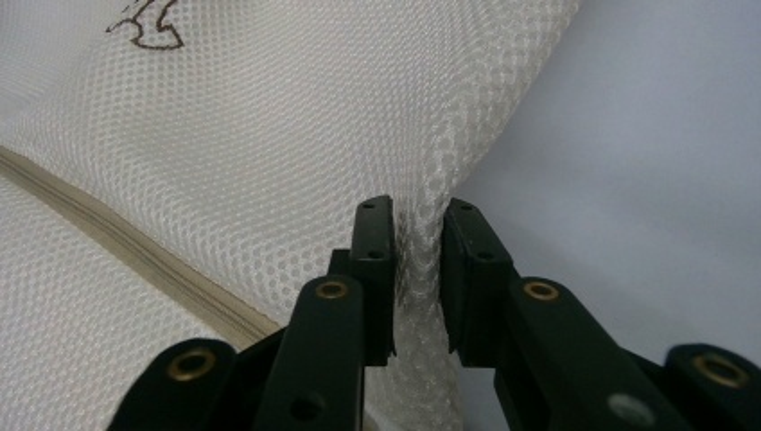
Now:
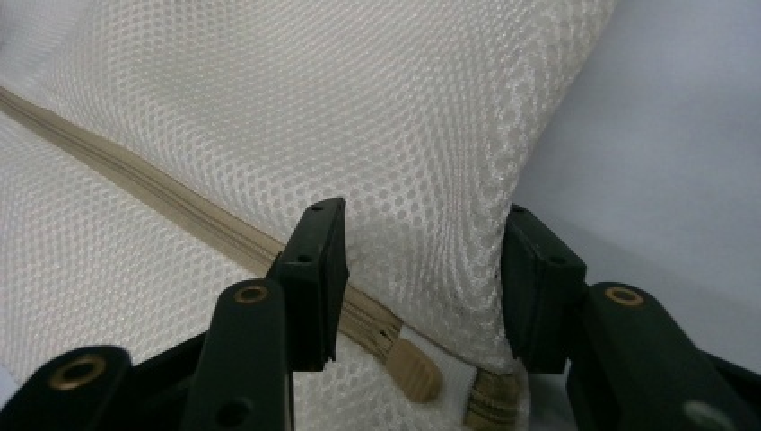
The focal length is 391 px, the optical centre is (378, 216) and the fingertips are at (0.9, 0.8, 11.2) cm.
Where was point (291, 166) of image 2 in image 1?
[250, 227]
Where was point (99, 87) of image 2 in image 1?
[78, 143]
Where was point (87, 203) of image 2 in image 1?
[56, 253]
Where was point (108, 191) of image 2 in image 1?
[79, 241]
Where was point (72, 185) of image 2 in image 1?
[41, 233]
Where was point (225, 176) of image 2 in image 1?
[190, 235]
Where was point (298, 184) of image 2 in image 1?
[255, 244]
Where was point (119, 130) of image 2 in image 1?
[94, 184]
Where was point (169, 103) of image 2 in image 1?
[143, 163]
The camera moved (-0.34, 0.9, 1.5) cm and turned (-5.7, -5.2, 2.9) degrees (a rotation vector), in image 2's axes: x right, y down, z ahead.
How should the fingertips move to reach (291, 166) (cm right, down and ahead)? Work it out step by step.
Same point in image 1: (250, 227)
Lens distortion: small
With the camera's turn undone = (250, 227) rotated by (5.7, 5.2, -2.9) degrees = (288, 194)
Parallax in y = 194 - 166 = 28 px
Pixels from centre = 194 - 216 = -22 px
Depth = (focal length × move down - pixels from centre × move ahead) / parallax = (391 × 0.9 - (-22) × 1.5) / 28 = (351.9 - (-33)) / 28 = 384.9 / 28 = 13.7 cm
Right of the camera = (x - centre x) × depth / focal length = (291 - 378) × 13.7 / 391 = -3.0 cm
Down from the camera = (y - centre y) × depth / focal length = (166 - 216) × 13.7 / 391 = -1.8 cm
From the fingertips = (right, down, depth) - fingertips = (-3.0, -1.8, 13.7) - (0.9, 0.8, 11.2) = (-3.9, -2.6, 2.5) cm
Is that point where the fingertips would close? no
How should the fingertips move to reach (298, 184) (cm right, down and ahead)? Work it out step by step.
Same point in image 1: (255, 244)
Lens distortion: small
With the camera's turn undone = (255, 244) rotated by (5.7, 5.2, -2.9) degrees = (294, 210)
Parallax in y = 210 - 184 = 26 px
Pixels from centre = 210 - 216 = -6 px
Depth = (focal length × move down - pixels from centre × move ahead) / parallax = (391 × 0.9 - (-6) × 1.5) / 26 = (351.9 - (-9)) / 26 = 360.9 / 26 = 13.9 cm
Right of the camera = (x - centre x) × depth / focal length = (298 - 378) × 13.9 / 391 = -2.8 cm
Down from the camera = (y - centre y) × depth / focal length = (184 - 216) × 13.9 / 391 = -1.1 cm
From the fingertips = (right, down, depth) - fingertips = (-2.8, -1.1, 13.9) - (0.9, 0.8, 11.2) = (-3.7, -1.9, 2.7) cm
Is that point where the fingertips would close? no
